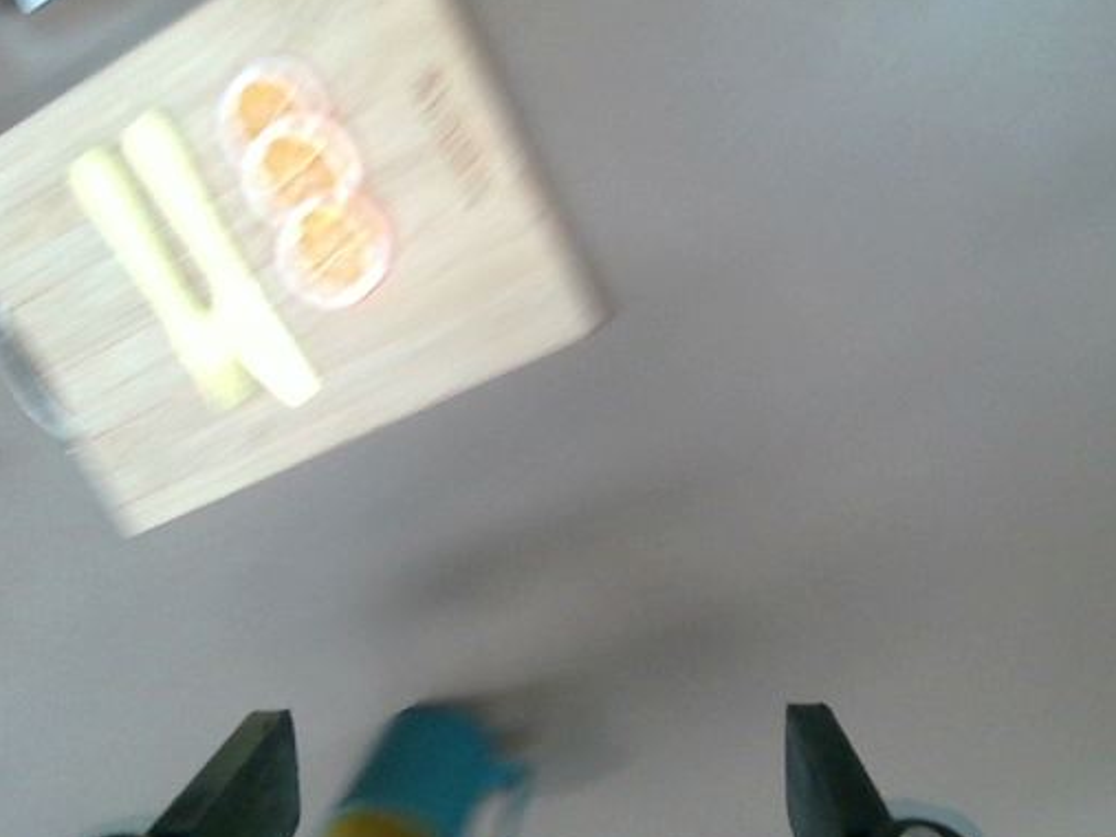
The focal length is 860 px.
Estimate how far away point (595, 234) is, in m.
0.454
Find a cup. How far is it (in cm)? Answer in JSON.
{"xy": [412, 835], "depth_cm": 48.3}
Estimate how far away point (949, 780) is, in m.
0.514
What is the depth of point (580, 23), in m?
0.424
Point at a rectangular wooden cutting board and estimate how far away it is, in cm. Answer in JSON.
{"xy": [487, 256], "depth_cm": 45.0}
